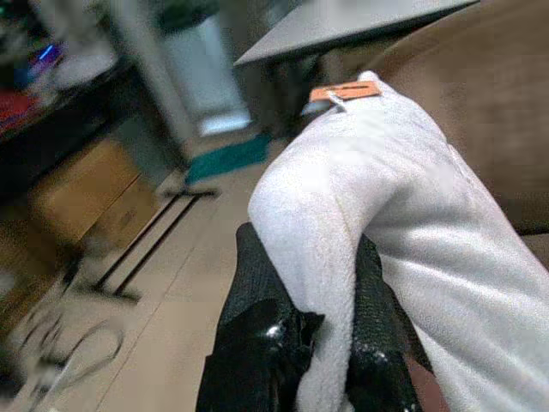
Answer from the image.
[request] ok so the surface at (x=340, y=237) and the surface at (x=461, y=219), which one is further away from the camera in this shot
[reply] the surface at (x=461, y=219)
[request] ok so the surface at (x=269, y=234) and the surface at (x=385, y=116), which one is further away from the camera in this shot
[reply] the surface at (x=385, y=116)
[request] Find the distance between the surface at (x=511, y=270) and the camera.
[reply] 3.9 inches
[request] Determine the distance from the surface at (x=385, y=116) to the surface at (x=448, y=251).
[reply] 2.8 inches
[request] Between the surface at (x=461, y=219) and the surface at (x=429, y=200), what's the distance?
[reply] 0.5 inches
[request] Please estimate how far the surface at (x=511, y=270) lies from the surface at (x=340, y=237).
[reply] 2.7 inches
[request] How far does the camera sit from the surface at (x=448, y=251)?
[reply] 3.8 inches
